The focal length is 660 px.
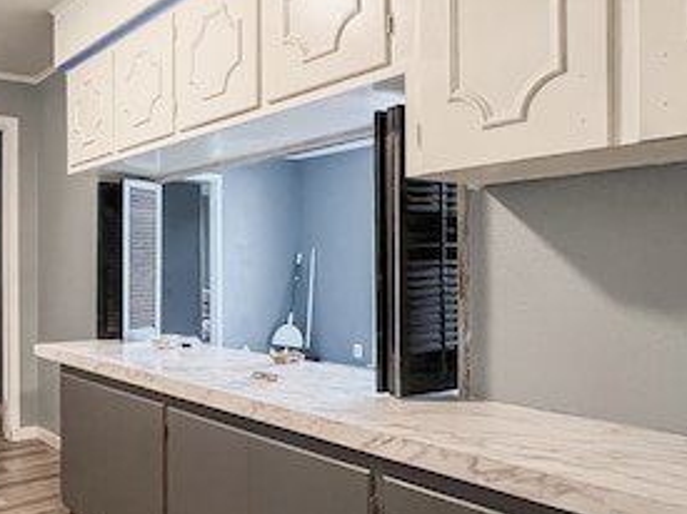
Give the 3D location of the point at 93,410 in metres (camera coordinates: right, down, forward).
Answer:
(-0.98, 0.60, 2.41)

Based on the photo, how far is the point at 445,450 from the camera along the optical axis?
135 centimetres

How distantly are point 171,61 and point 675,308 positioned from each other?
170 centimetres

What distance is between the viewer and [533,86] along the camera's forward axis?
4.74 feet

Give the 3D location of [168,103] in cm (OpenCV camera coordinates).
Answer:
(-65, -57, 234)

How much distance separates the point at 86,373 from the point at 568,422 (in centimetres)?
172

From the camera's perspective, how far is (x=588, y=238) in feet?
5.51

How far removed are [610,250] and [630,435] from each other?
1.29ft

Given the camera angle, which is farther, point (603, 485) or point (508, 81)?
point (508, 81)

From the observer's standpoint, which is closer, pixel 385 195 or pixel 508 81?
pixel 508 81

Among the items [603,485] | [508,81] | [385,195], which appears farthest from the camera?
[385,195]

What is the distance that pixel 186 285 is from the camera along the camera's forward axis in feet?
11.5

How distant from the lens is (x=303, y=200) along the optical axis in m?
5.97

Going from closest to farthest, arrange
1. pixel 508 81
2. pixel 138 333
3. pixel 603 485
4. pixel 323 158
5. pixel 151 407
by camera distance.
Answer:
pixel 603 485 → pixel 508 81 → pixel 151 407 → pixel 138 333 → pixel 323 158

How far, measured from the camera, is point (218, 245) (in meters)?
3.77

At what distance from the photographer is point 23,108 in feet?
13.1

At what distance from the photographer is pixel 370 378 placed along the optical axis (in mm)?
2114

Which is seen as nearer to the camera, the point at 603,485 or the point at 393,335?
the point at 603,485

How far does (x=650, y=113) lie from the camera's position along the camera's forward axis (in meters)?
1.32

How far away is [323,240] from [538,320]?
4368mm

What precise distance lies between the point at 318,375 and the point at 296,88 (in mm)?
889

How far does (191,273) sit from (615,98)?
2.58m

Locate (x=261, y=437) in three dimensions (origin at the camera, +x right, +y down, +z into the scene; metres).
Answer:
(-0.23, 0.49, 1.76)
